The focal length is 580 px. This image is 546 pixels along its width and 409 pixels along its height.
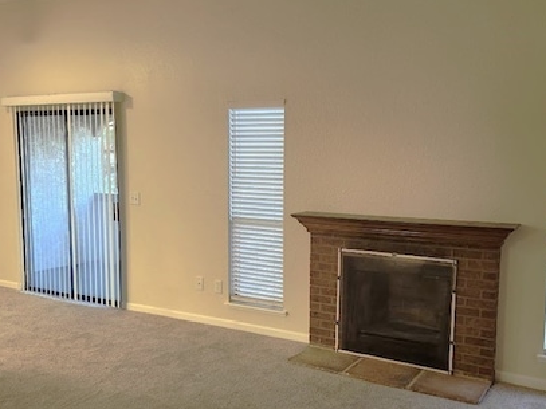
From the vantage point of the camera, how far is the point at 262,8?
4.58 meters

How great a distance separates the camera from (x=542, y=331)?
3.63 meters

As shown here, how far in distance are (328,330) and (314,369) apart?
0.47 meters

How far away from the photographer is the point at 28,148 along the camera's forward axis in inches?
240

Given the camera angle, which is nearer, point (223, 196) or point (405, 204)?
point (405, 204)

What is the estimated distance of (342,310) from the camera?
431 centimetres

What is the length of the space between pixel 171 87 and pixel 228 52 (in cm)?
65

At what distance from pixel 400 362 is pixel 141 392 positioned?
1.79 meters

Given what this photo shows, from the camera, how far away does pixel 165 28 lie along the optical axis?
508 centimetres

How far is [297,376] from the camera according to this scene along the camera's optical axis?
3855mm

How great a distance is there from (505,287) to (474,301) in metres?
0.21

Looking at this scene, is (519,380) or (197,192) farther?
(197,192)

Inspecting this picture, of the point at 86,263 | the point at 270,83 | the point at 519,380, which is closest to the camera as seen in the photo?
the point at 519,380

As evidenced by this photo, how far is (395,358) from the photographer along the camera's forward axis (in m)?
4.08

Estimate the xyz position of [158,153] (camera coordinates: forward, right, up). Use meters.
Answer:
(5.22, -1.01, 0.45)

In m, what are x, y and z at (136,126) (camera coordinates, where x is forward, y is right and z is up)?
(5.34, -1.24, 0.70)

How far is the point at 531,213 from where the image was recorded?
3.63m

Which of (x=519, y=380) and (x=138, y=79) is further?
(x=138, y=79)

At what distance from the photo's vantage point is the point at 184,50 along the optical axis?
16.4 ft

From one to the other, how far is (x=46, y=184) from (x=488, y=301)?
14.5ft

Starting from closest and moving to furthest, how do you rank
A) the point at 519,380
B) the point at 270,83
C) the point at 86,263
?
1. the point at 519,380
2. the point at 270,83
3. the point at 86,263

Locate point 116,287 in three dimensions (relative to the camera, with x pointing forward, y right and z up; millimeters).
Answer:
(5546, -1498, -797)

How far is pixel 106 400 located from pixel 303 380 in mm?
1252
